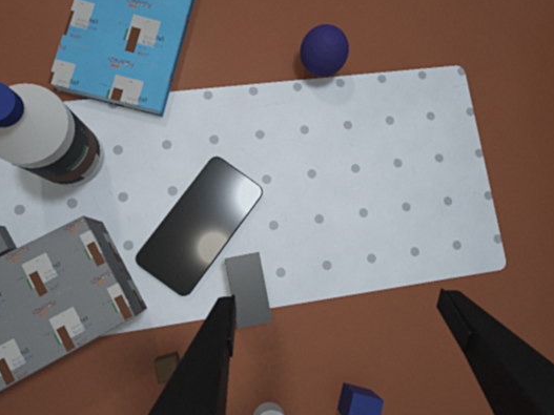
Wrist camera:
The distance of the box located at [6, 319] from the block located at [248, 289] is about 217 mm.
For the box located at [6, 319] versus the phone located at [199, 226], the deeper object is the phone.
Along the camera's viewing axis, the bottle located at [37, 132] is 282 mm out.
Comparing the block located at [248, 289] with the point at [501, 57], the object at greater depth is the point at [501, 57].
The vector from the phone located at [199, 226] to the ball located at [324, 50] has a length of 232 mm.
